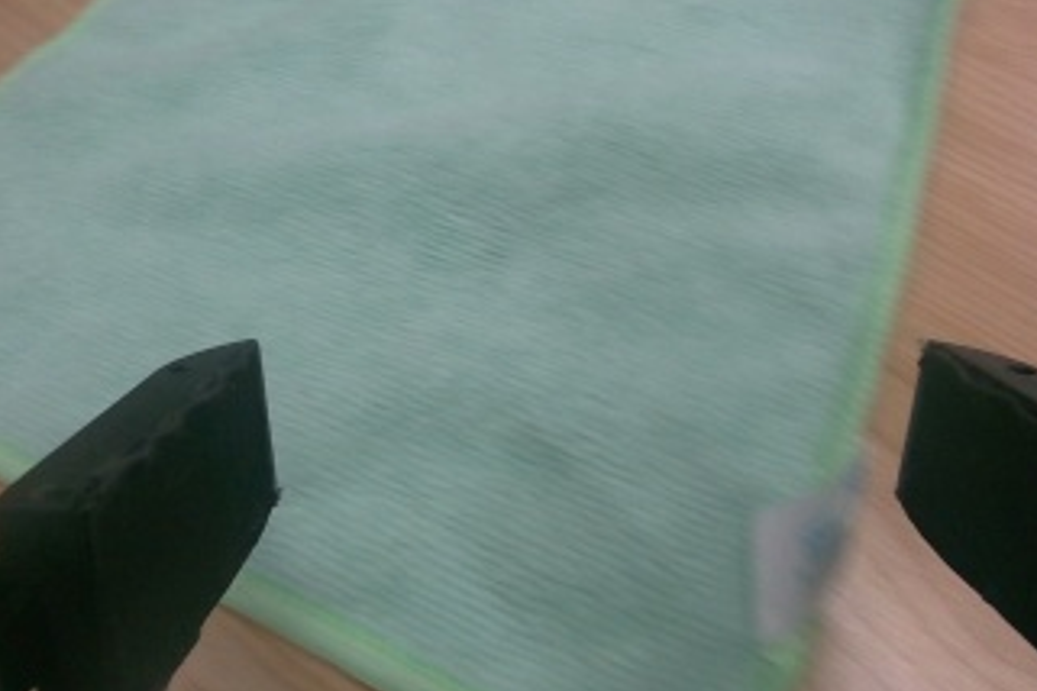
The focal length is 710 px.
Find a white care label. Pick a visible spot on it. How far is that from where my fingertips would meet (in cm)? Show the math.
Where the fingertips would meet: at (577, 369), depth ≈ 11.2 cm
White care label: at (802, 524), depth ≈ 13.2 cm
Ahead = object depth - fingertip depth = 13.2 - 11.2 = 2.0 cm
Right of the fingertips ≈ 4.4 cm
Down from the fingertips ≈ 3.1 cm
Straight-line distance = sqrt(ahead^2 + right^2 + down^2) = sqrt(2.0^2 + 4.4^2 + 3.1^2) = 5.7 cm
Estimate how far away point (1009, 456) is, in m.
0.073
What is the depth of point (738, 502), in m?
0.135
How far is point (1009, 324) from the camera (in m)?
0.149
